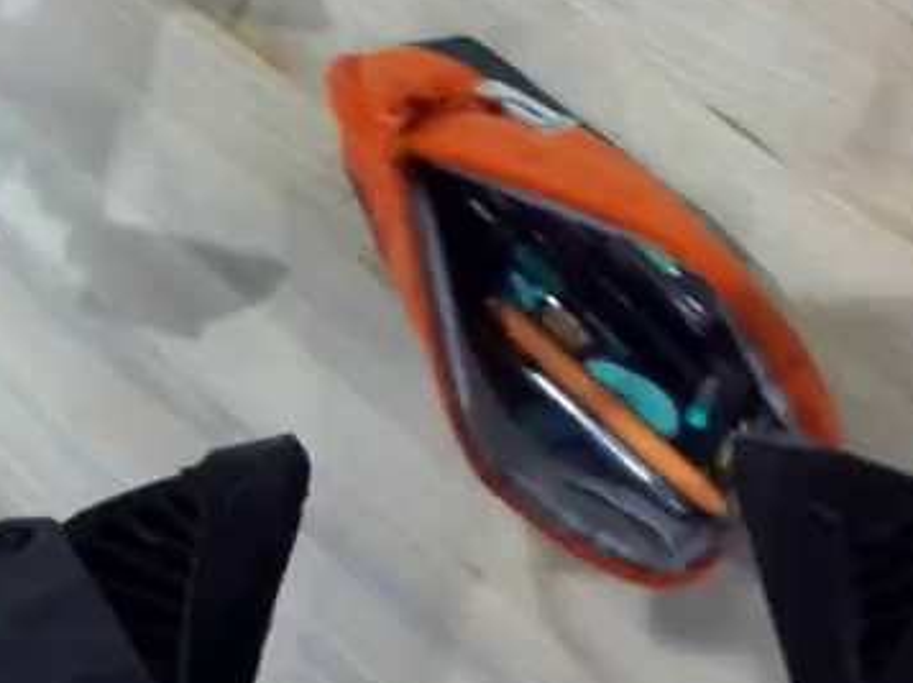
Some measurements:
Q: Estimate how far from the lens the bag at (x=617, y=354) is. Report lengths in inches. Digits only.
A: 13.5
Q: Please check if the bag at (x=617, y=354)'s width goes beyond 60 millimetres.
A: yes
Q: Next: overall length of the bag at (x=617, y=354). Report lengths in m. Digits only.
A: 0.202
